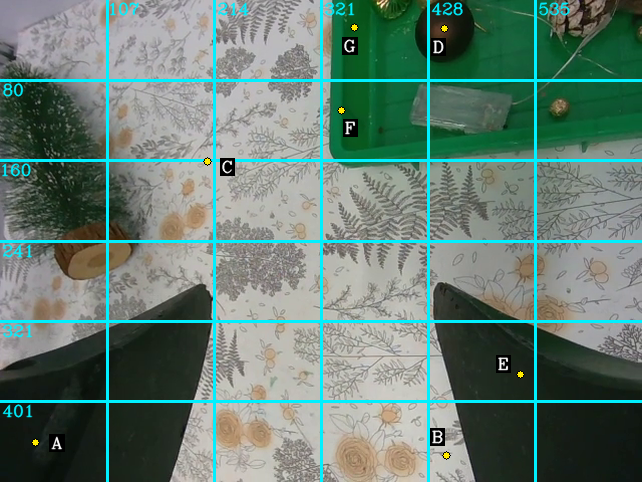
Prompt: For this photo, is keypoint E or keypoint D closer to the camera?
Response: keypoint E

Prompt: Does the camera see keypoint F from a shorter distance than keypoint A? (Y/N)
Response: N

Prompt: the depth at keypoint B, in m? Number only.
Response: 0.325

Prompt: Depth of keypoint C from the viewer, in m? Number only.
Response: 0.463

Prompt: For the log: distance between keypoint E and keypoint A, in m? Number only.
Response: 0.091

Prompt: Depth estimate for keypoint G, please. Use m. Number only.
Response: 0.350

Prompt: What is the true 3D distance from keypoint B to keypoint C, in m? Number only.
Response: 0.390

